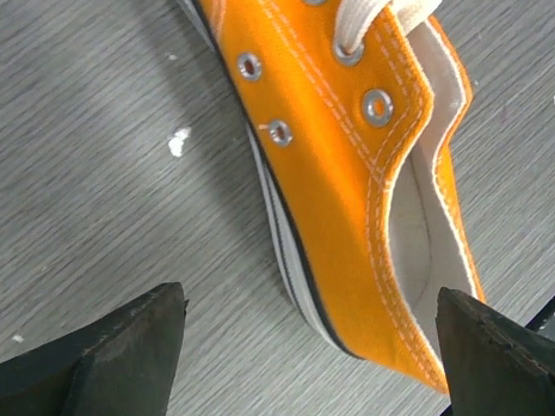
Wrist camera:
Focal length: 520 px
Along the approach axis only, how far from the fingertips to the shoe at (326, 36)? 0.044 meters
